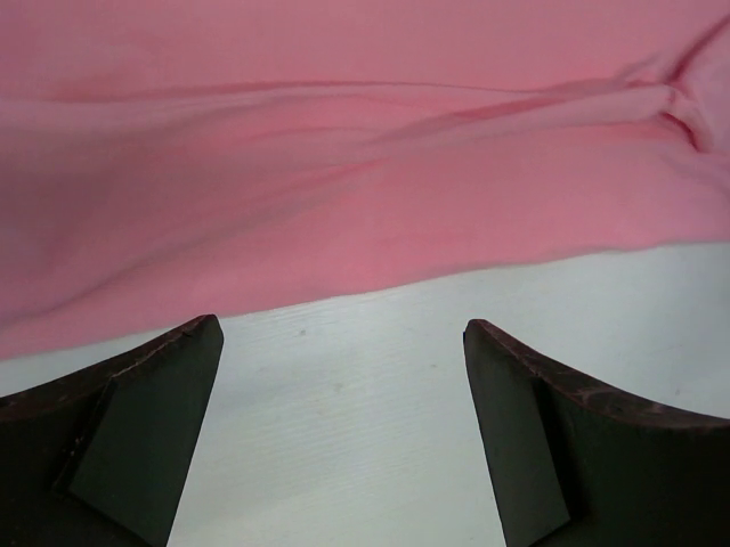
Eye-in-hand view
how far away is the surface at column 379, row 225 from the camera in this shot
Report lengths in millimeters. 254
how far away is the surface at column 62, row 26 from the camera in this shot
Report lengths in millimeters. 182
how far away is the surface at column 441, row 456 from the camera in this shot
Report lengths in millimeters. 320
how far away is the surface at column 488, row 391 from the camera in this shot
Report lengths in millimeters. 124
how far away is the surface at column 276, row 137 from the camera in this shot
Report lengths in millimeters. 223
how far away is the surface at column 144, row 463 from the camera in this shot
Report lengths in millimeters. 101
